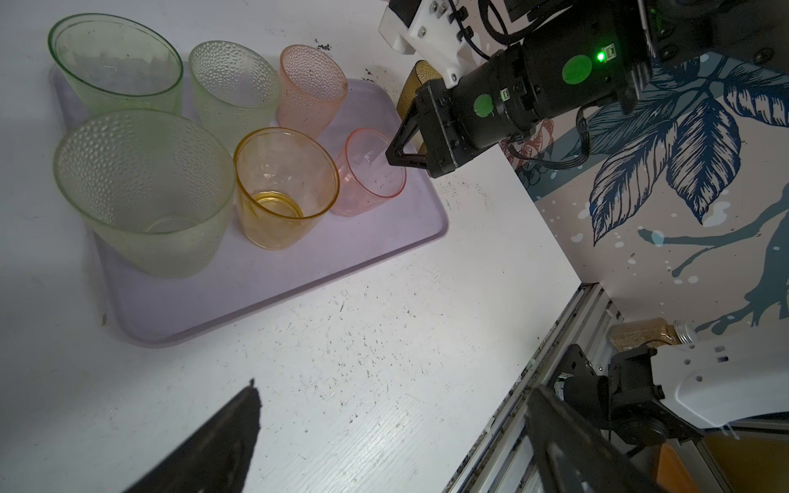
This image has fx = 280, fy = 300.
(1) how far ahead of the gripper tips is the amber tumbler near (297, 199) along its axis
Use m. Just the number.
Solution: 0.236
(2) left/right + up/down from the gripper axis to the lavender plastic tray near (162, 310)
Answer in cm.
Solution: left: 18.6, down: 6.2
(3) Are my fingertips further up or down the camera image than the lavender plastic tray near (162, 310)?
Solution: down
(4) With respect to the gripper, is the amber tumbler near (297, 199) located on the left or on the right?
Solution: left
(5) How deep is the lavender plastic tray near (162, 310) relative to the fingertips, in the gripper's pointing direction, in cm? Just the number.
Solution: 11.9
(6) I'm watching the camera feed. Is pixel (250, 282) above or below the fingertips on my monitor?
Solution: above
